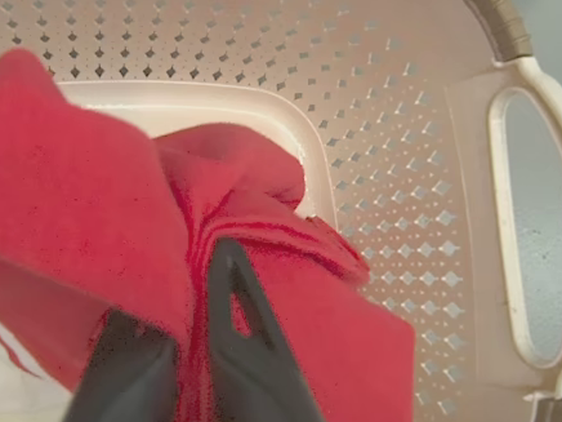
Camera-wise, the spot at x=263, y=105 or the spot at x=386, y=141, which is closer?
The spot at x=386, y=141

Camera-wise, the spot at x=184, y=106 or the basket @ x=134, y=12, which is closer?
The basket @ x=134, y=12

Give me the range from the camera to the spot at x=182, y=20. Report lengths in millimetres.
243 millimeters

